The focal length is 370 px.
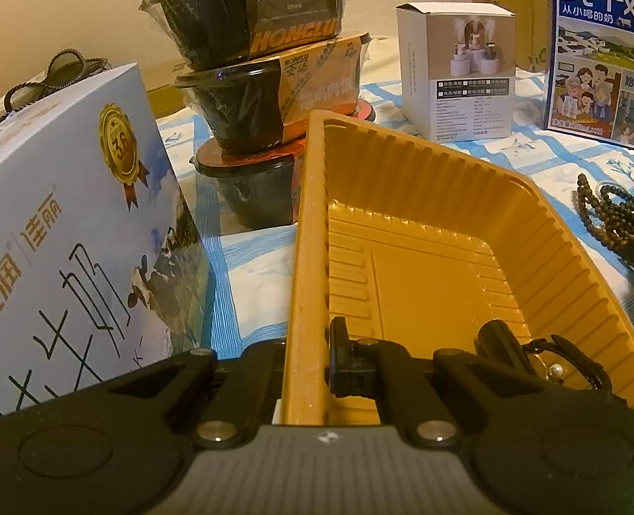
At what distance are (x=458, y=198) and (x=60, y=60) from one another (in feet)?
3.686

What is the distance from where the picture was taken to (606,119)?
41.0cm

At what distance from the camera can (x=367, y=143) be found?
0.264m

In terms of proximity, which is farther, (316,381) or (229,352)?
(229,352)

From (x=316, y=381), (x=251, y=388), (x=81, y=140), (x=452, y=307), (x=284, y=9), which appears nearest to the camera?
(x=251, y=388)

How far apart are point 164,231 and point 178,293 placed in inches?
1.64

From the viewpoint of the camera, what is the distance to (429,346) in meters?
0.208

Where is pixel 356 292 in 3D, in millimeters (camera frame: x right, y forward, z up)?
(24, 224, -21)

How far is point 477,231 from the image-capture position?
303 mm

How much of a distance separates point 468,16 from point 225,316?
42.8 centimetres

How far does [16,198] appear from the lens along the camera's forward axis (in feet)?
0.308

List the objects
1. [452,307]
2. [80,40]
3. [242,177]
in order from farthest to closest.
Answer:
[80,40], [242,177], [452,307]

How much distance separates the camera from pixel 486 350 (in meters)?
0.200

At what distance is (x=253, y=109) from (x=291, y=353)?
24.3cm

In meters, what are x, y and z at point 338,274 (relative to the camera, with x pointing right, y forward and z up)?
(0.013, 0.229, -0.010)

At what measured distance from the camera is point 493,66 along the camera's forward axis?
39.9 centimetres

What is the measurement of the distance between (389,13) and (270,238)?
1.098m

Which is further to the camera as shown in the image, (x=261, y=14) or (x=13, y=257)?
(x=261, y=14)

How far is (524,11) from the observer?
26.14 inches

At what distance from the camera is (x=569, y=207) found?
331mm

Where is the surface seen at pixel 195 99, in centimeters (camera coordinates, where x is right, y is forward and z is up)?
(-10.7, 29.4, 13.7)

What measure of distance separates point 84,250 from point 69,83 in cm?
88.2

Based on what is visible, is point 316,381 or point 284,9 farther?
point 284,9
